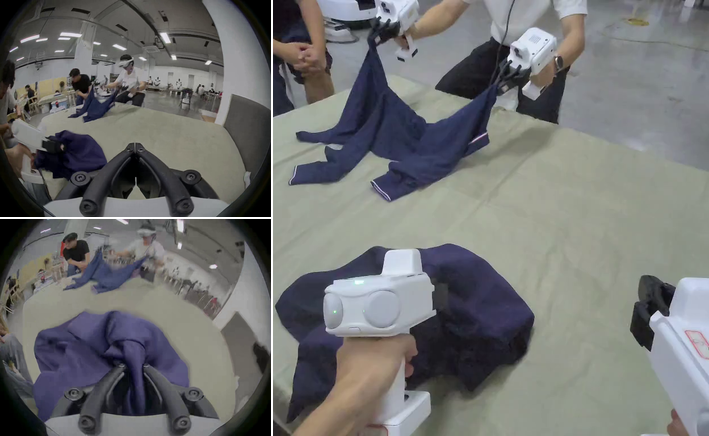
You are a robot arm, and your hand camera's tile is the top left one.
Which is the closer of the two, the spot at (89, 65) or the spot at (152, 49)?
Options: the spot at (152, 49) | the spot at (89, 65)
the spot at (89, 65)
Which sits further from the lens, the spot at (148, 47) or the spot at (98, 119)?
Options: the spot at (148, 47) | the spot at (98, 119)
the spot at (148, 47)
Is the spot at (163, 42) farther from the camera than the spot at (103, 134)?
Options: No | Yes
Yes
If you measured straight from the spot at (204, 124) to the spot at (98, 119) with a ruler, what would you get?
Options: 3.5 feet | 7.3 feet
3.5 feet
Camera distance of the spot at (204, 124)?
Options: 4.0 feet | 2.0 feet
2.0 feet
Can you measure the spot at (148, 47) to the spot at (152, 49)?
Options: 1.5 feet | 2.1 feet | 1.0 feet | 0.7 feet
1.5 feet
